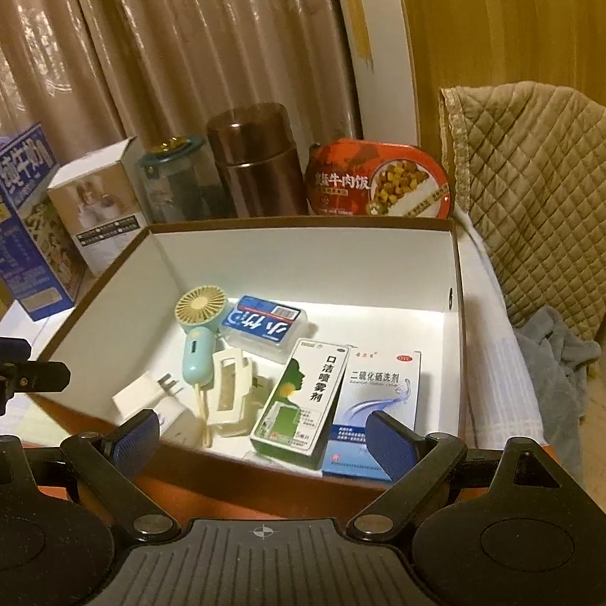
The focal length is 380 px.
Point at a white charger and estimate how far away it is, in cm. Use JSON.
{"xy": [143, 395], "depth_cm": 36.1}
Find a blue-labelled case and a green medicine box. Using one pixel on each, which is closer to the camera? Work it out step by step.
Blue-labelled case: pixel (264, 327), depth: about 37.9 cm
Green medicine box: pixel (302, 400), depth: about 31.0 cm
Comparison: 31.0 < 37.9
Answer: green medicine box
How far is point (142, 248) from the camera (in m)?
0.419
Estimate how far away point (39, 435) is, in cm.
38.9
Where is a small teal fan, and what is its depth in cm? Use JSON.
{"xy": [199, 330], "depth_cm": 40.2}
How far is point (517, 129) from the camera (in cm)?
39.9
